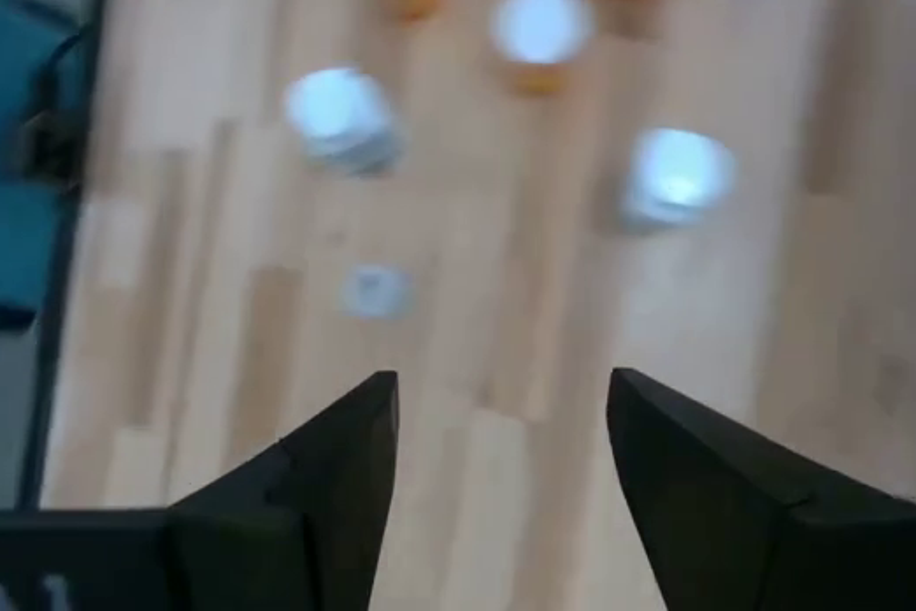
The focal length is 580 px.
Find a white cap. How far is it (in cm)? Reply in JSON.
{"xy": [543, 16], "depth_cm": 31.7}
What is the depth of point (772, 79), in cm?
36.5
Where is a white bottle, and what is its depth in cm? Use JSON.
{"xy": [341, 116], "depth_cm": 31.6}
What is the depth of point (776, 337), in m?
0.366
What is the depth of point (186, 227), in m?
0.417
